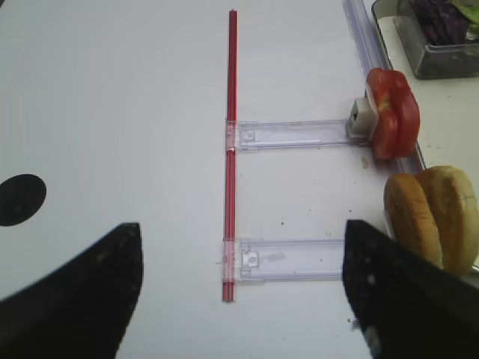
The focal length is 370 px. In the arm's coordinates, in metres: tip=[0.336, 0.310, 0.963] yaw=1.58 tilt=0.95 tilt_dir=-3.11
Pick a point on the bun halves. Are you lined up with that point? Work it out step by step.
Bun halves: at (430, 217)
Going straight down, the gripper lands at: (248, 339)
Gap right in the image ≈ 0.123 m
Gap up in the image ≈ 0.059 m
Image right, in the arm's axes = (cos(yaw), sin(yaw)) = (cos(1.58), sin(1.58)) = (-0.009, 1.000)
Image up, in the arm's axes = (-sin(yaw), cos(yaw)) = (-1.000, -0.009)
Move = gap right * image right + gap up * image up = 0.123 * (-0.009, 1.000) + 0.059 * (-1.000, -0.009) = (-0.060, 0.122) m
Goal = tip + move = (0.336, 0.310) + (-0.060, 0.122) = (0.276, 0.432) m
Length of the move = sqrt((-0.060)^2 + 0.122^2) = 0.136 m
Lined up (within 0.02 m)? 0.136 >= 0.02, so no
